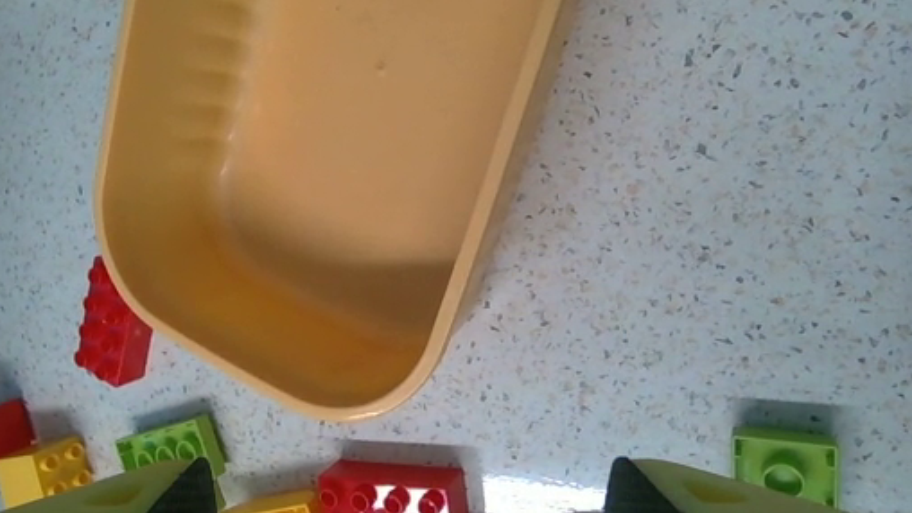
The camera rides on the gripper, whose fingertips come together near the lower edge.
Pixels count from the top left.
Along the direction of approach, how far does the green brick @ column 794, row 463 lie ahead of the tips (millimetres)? around 107 mm
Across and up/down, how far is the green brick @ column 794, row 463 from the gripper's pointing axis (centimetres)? 13 cm to the right, 10 cm down
